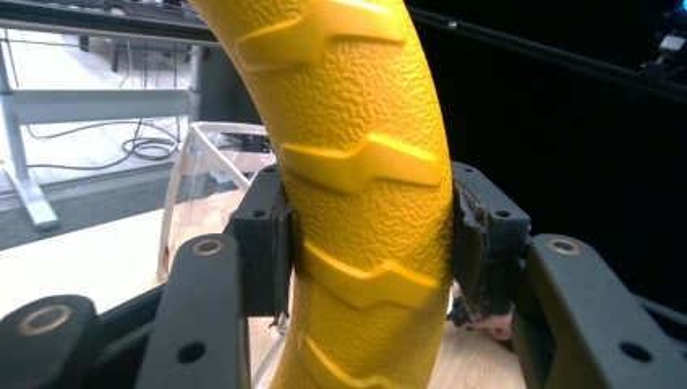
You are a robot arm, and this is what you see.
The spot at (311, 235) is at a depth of 3 in.
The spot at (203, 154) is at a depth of 13 in.
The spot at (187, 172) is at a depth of 14 in.
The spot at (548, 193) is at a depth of 46 in.
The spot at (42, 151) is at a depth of 66 in.
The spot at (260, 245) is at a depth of 3 in.
